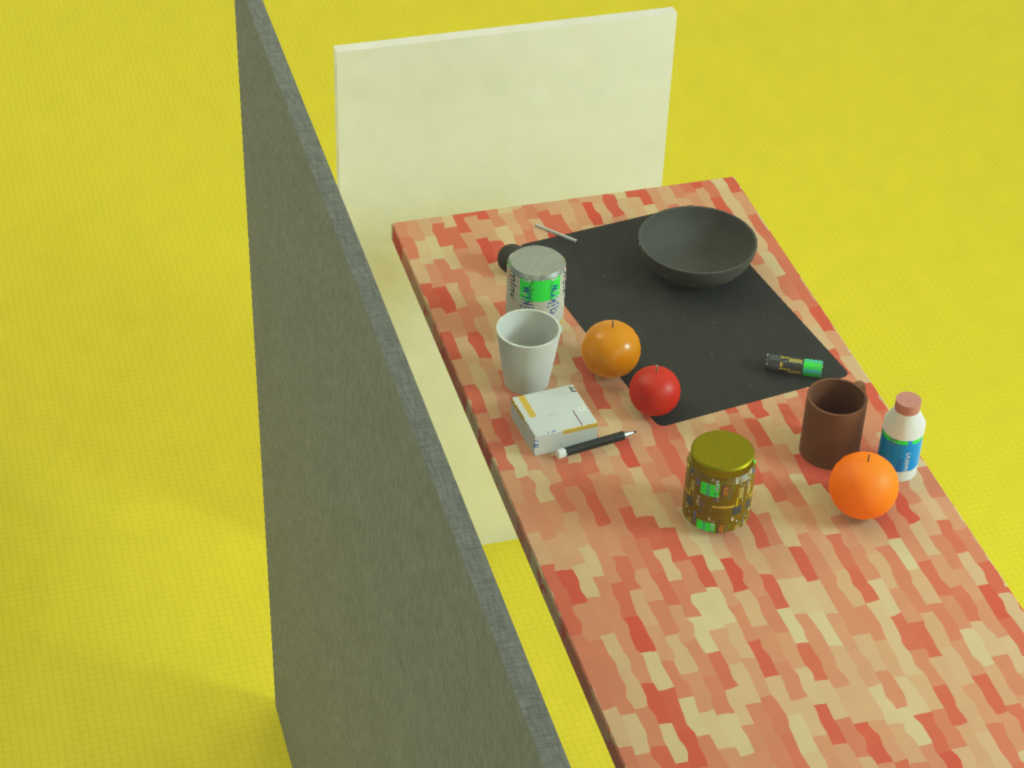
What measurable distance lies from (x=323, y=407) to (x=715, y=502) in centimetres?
46.2

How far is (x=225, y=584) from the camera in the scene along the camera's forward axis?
3643 mm

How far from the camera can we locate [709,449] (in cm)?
238.0

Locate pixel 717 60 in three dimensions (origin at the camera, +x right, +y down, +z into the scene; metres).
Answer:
(0.501, -0.788, 5.115)

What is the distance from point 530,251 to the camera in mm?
2653

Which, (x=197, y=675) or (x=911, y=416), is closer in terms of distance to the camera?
(x=911, y=416)

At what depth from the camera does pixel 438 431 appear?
3547mm

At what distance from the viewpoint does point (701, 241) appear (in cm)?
285.5

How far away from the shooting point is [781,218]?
15.041ft

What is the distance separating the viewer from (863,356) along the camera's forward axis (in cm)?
420.6

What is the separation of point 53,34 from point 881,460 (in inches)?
127.91

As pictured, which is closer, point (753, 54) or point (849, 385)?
point (849, 385)

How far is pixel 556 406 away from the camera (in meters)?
2.54

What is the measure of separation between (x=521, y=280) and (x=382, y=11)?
2.78 metres

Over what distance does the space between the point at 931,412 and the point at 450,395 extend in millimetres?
1079

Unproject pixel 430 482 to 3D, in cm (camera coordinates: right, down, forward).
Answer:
(-7.2, 8.8, 186.7)

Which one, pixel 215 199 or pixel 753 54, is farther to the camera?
pixel 753 54
